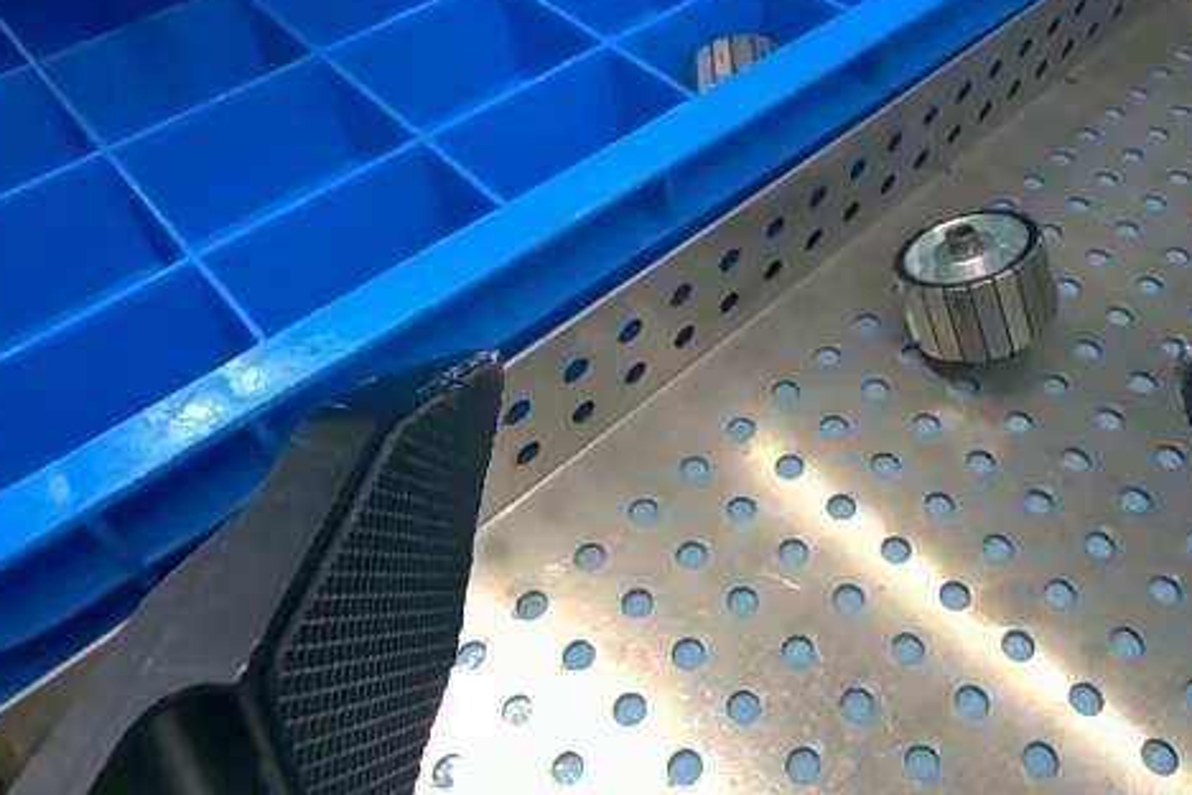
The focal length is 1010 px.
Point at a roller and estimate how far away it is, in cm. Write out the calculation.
Pixel: (974, 284)
Opposite edges: (902, 308), (1047, 272)
Size in pixels = √((1047 − 902)² + (308 − 272)²) = 149 px
Actual size ≈ 3.6 cm
Distance = focal length × actual size ÷ size in pixels = 1010 × 3.6 ÷ 149 = 24.4 cm
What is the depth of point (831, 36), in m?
0.254
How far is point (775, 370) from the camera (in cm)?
25.7
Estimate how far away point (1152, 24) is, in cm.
36.0
